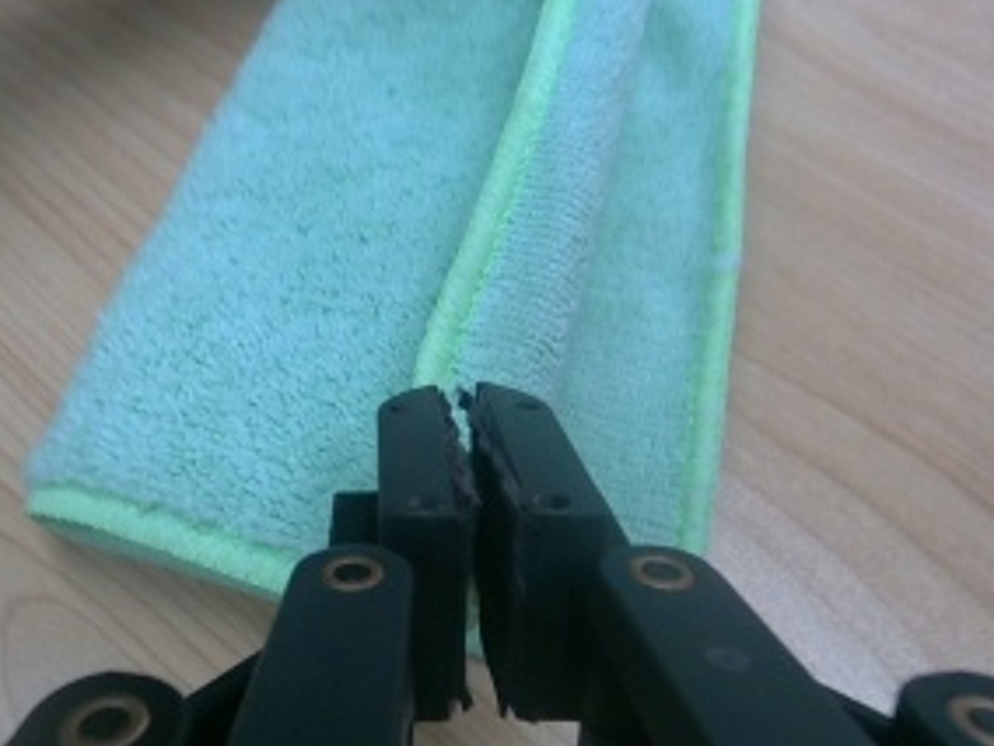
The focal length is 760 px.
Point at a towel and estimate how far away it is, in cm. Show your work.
Pixel: (404, 194)
Edge pixels: (117, 290), (733, 290)
Span in the image = 733 − 117 = 616 px
Physical span ≈ 13.4 cm
Distance from the camera = focal length × physical span / span in the image = 760 × 13.4 / 616 = 16.5 cm
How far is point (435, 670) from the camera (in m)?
0.08
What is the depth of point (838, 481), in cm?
13.7
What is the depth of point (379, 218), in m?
0.18
